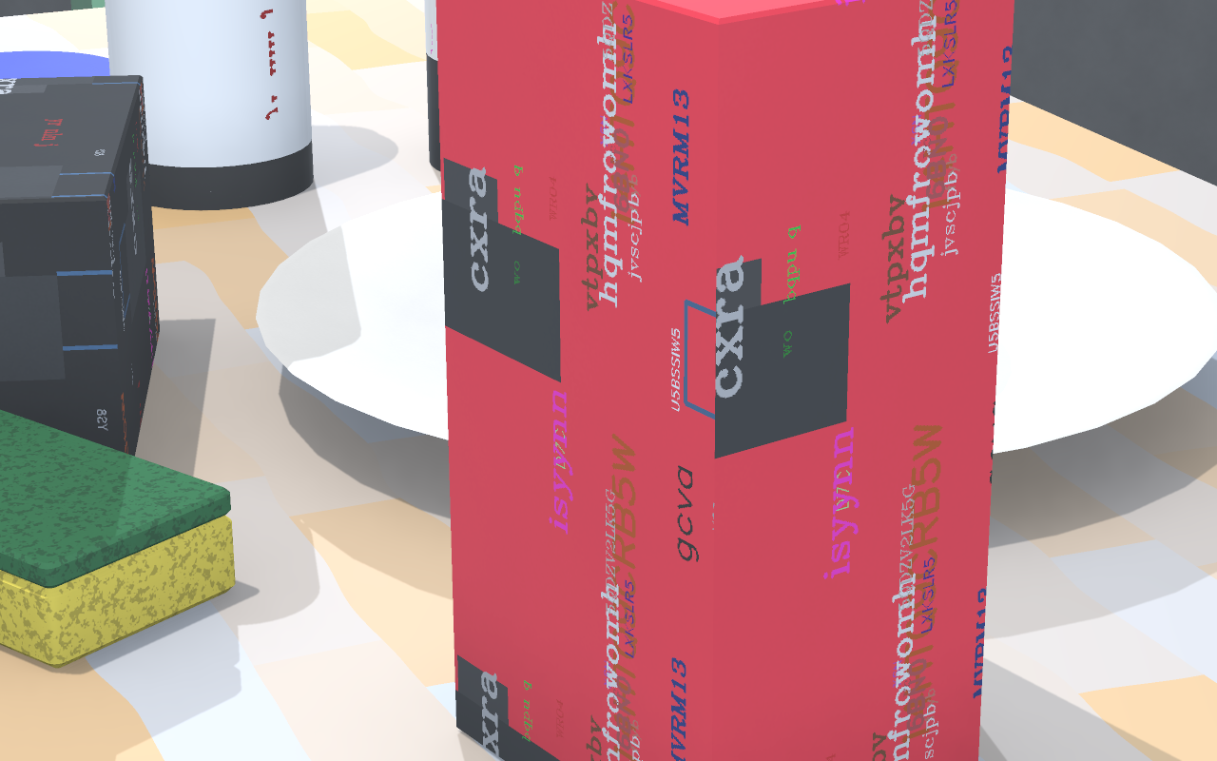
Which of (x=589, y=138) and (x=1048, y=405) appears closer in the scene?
(x=589, y=138)

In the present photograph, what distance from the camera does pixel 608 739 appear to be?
0.52 meters

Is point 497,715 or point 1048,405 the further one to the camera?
point 1048,405

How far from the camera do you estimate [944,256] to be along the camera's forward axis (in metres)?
0.49

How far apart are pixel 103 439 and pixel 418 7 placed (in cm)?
55.2

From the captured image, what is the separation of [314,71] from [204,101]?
194 mm

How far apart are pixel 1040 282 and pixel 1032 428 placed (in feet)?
0.42

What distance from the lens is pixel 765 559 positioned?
48.8 cm

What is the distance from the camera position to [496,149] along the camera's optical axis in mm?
510

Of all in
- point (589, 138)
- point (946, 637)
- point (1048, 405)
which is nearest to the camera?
point (589, 138)

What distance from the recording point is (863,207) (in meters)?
0.48

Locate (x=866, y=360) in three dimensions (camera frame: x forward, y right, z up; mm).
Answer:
(488, 46, 4)

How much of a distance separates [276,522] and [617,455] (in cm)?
19.5

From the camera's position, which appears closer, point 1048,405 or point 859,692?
point 859,692

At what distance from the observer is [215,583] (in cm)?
62.9

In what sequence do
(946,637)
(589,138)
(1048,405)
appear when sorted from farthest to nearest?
(1048,405), (946,637), (589,138)

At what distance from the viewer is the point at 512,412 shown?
525 mm

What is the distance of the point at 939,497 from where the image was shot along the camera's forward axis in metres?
0.51

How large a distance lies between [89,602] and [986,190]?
0.23 metres

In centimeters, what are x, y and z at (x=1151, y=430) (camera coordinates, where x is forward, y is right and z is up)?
(72.7, 14.5, -1.3)

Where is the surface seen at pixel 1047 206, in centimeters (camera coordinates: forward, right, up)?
(84.2, 13.5, 5.3)

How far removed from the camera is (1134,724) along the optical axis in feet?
1.88

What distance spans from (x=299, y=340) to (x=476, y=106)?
237 mm
